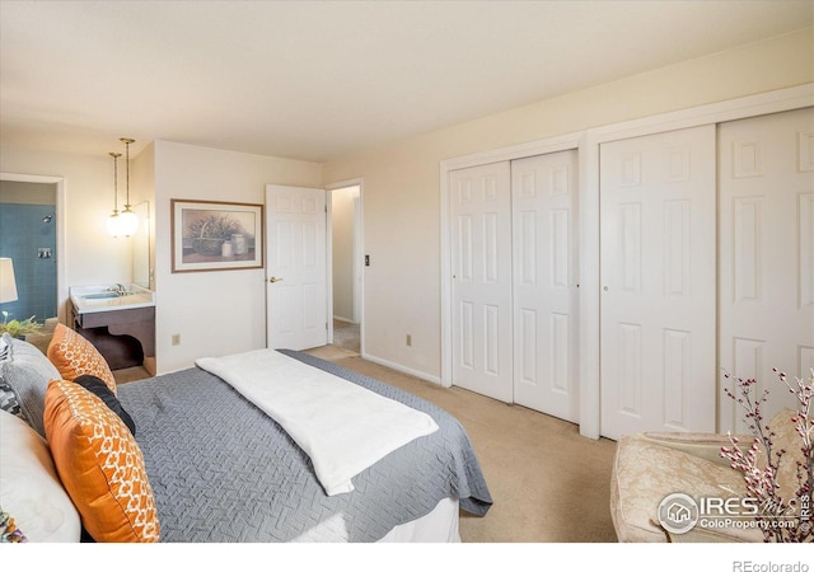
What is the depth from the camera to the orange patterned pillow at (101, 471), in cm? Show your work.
Opposite edges: (72, 381), (126, 542)
Actual size parallel to the image plane ≈ 40.7 cm
Size in pixels = √((126 − 72)² + (542 − 381)²) = 170 px
Focal length ≈ 400 px
Distance from the camera = focal length × actual size / size in pixels = 400 × 40.7 / 170 = 95.8 cm
